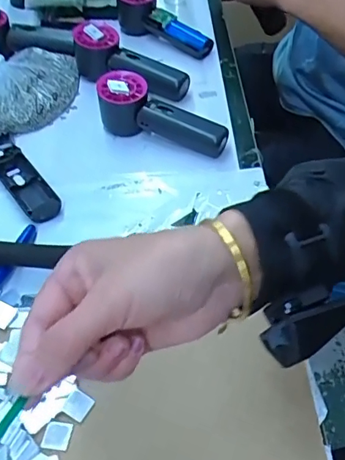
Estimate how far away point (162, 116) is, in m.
0.54
